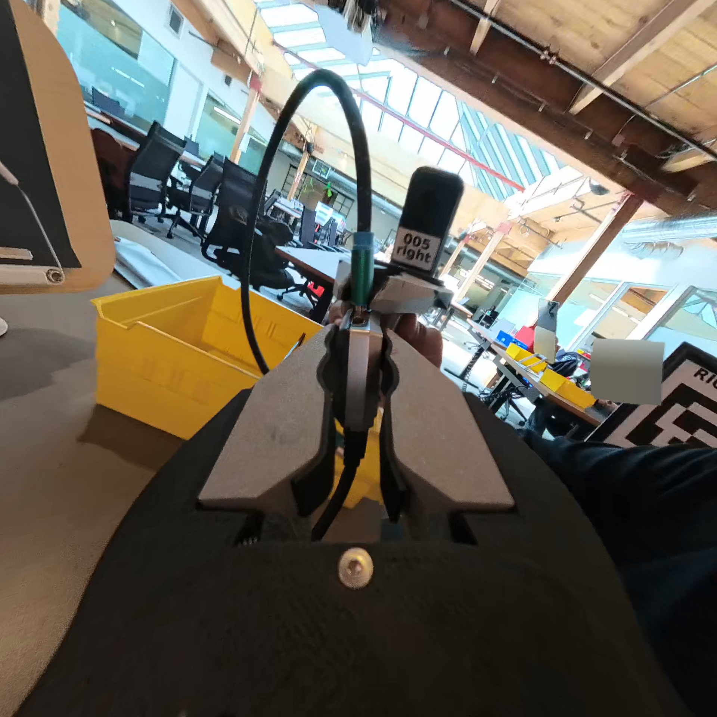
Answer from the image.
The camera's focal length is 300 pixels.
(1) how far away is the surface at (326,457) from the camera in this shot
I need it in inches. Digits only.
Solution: 3.0
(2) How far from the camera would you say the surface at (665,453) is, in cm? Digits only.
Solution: 34.4
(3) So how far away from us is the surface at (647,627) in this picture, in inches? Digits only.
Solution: 10.3
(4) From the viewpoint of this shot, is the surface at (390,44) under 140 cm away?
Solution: no
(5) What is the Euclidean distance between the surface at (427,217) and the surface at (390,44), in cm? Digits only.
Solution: 458.6
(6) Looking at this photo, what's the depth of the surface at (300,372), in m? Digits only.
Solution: 0.102
